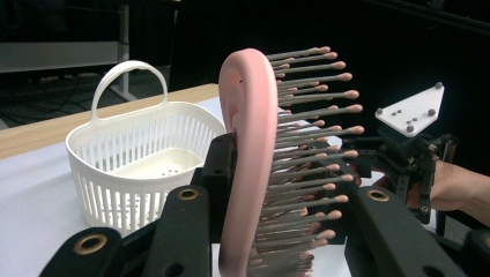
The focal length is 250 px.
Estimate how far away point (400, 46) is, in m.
1.107
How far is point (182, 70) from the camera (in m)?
1.660
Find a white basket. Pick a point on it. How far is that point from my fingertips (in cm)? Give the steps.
Where the fingertips would meet: pixel (266, 155), depth ~ 11.4 cm
White basket: pixel (138, 150), depth ~ 31.0 cm
Forward = object depth - fingertip depth = 31.0 - 11.4 = 19.6 cm
Right of the fingertips ~ -14.2 cm
Down from the fingertips ~ 0.7 cm
Straight-line distance = sqrt(forward**2 + right**2 + down**2) = sqrt(19.6**2 + (-14.2)**2 + 0.7**2) = 24.2 cm
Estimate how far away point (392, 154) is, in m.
0.295
